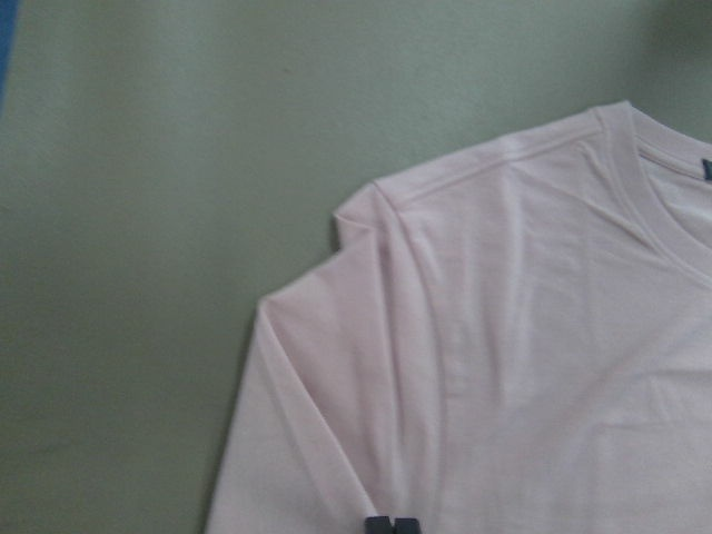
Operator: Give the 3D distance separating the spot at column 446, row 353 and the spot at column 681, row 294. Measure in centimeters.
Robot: approximately 13.3 centimeters
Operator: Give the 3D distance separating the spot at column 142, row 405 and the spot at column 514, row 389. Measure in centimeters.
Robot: approximately 15.6 centimeters
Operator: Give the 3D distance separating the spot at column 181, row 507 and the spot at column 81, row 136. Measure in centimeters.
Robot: approximately 15.4 centimeters
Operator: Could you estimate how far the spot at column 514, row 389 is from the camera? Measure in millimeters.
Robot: approximately 231 millimeters
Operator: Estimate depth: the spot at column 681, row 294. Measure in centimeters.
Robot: approximately 26.3 centimeters
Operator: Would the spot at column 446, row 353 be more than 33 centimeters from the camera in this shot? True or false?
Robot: false
